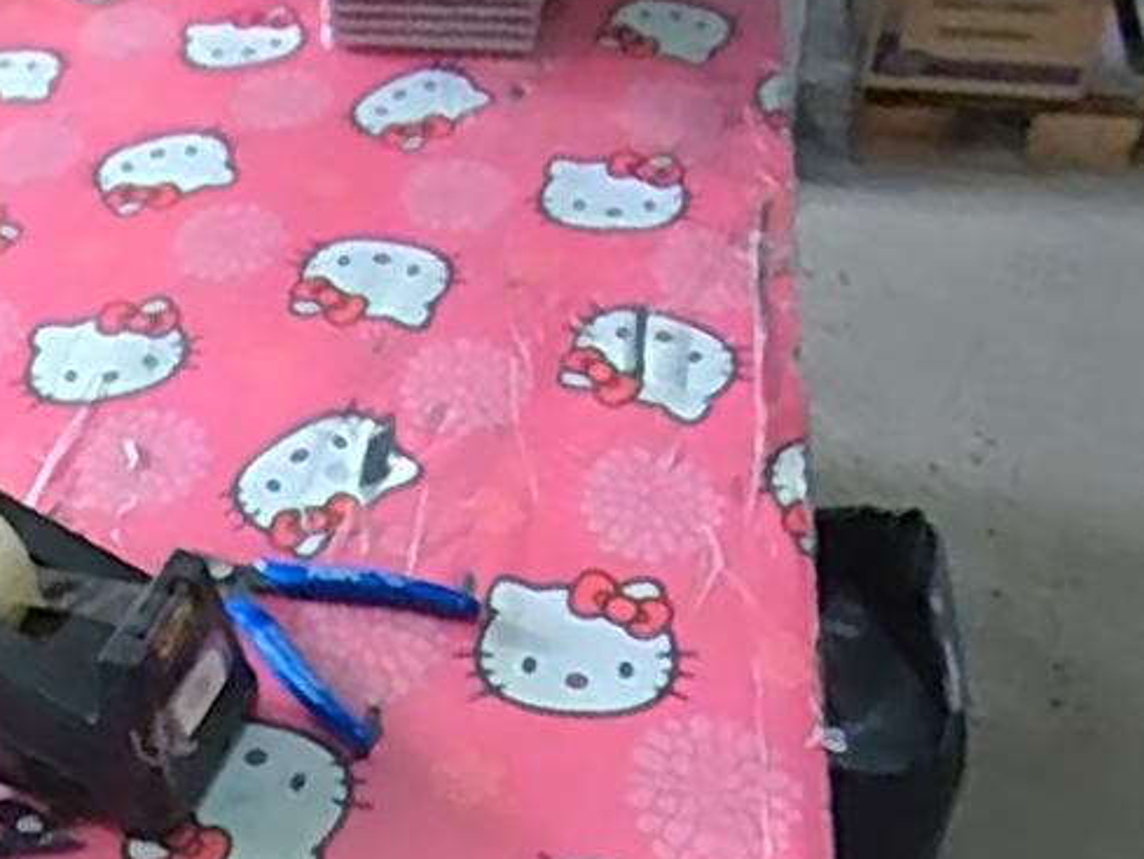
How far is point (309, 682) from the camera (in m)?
0.634
